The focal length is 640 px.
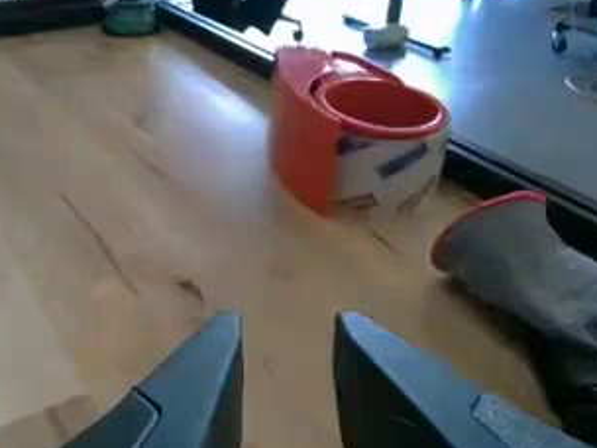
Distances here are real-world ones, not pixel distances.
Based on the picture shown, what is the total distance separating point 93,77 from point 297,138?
246mm

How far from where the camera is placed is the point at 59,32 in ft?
2.100

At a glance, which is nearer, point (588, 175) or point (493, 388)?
point (493, 388)

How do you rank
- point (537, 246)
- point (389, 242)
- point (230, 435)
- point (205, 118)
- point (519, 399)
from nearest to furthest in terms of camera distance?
point (230, 435), point (519, 399), point (537, 246), point (389, 242), point (205, 118)

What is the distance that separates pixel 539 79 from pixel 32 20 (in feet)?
9.304

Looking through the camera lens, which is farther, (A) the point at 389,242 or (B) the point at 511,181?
(B) the point at 511,181

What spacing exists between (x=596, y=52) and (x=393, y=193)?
350.3cm

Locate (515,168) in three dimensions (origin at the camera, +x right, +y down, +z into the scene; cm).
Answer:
(13.4, -3.5, 41.3)

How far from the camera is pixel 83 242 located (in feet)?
1.105

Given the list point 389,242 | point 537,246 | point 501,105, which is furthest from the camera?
point 501,105

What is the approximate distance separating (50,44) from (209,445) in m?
0.629

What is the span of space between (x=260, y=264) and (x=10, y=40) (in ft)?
1.438

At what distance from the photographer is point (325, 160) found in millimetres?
372

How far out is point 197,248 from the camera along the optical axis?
1.123 feet

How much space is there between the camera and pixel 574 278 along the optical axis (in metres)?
0.290

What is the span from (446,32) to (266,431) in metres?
3.633

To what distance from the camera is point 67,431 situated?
0.233 m

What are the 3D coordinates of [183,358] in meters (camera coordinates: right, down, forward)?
(-0.015, 0.018, 0.082)

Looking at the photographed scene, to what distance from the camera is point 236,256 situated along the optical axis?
1.110 feet

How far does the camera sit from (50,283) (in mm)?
306

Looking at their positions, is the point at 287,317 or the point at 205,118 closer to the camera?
the point at 287,317

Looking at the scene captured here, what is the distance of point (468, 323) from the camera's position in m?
0.307

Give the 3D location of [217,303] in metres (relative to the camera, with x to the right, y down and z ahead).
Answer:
(-0.040, 0.039, 0.304)
